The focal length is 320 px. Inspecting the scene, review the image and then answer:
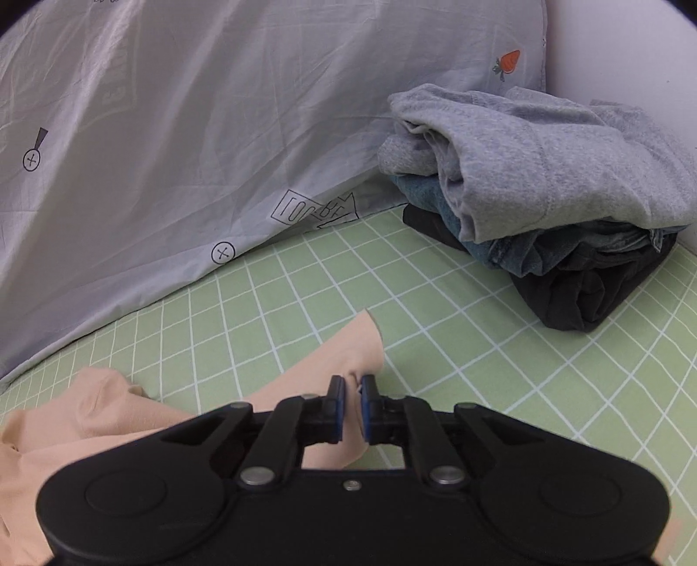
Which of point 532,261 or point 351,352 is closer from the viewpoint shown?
point 351,352

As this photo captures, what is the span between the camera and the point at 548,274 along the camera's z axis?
0.715 ft

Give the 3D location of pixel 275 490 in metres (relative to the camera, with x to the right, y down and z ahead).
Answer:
(-0.015, 0.035, 0.051)

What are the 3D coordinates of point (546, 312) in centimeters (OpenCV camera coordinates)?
(15.1, 0.9, 22.5)

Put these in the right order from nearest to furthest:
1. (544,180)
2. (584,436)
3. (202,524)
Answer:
(202,524) → (544,180) → (584,436)

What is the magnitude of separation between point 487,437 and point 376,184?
35.8 centimetres

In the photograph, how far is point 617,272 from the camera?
0.223 m

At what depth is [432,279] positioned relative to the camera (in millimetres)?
297

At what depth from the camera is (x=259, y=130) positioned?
298 millimetres

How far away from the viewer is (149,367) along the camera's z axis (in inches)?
10.54

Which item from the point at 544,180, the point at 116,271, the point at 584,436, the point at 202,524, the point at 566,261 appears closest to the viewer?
the point at 202,524

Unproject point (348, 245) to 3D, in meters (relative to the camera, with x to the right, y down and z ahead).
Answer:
(-0.008, -0.063, 0.360)

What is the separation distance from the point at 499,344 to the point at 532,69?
41.1 centimetres

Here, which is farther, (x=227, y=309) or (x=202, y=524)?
(x=227, y=309)

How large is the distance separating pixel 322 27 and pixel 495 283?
31.0 cm

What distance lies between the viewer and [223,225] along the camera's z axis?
34.6 cm

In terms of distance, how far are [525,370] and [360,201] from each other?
277 millimetres

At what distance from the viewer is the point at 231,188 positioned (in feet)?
1.076

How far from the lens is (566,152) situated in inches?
5.62

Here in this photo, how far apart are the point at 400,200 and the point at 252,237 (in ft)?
0.626

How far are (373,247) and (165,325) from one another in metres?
0.244

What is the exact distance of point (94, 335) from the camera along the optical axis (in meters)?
0.317

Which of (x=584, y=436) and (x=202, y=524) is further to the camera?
(x=584, y=436)
